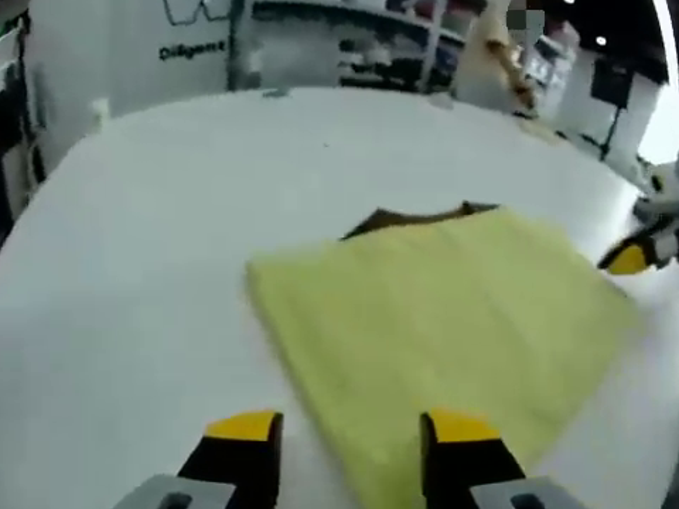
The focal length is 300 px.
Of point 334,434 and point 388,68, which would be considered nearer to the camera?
point 334,434

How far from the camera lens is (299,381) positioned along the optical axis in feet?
0.51

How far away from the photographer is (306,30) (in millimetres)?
2079

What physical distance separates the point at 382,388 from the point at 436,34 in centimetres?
276.5

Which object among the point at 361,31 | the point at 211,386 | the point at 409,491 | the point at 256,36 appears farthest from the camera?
the point at 361,31

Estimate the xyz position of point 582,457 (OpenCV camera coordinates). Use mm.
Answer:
(164, 132, 116)

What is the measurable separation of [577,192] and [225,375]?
2.525 ft

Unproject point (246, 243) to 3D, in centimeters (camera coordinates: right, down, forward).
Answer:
(-7.6, -1.0, 24.1)

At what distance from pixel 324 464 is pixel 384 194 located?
27.9 centimetres

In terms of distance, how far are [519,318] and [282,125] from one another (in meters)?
0.48

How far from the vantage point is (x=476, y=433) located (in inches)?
3.06

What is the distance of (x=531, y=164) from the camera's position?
60.4 centimetres

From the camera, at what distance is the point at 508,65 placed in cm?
116.8

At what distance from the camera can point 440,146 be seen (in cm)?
53.0

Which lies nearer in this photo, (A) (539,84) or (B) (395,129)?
(B) (395,129)

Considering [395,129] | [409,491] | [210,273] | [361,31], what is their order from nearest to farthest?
[409,491] < [210,273] < [395,129] < [361,31]

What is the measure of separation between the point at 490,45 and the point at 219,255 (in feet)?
5.60

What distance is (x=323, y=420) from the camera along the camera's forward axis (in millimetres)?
137

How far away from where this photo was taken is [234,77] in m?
1.99

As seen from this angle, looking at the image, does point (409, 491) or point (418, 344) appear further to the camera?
point (418, 344)

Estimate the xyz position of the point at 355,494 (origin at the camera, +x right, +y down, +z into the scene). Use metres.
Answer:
(0.007, 0.112, 0.109)

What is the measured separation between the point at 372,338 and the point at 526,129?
4.652ft

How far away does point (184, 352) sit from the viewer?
0.519ft
